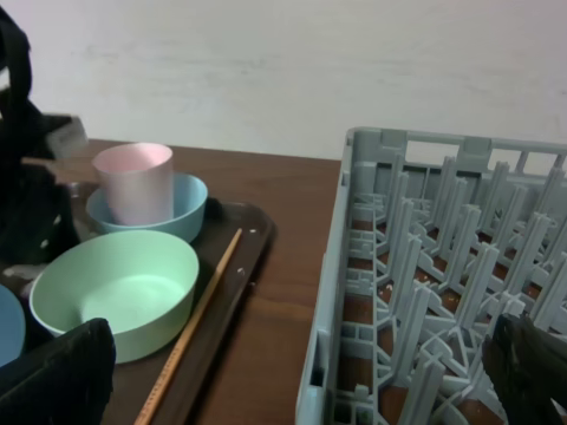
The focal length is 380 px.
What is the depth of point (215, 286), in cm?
34.4
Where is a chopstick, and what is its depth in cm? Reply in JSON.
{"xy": [173, 361], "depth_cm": 27.3}
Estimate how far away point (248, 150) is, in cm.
63.2
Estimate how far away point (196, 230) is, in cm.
40.5
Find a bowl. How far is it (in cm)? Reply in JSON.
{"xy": [121, 279], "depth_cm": 33.9}
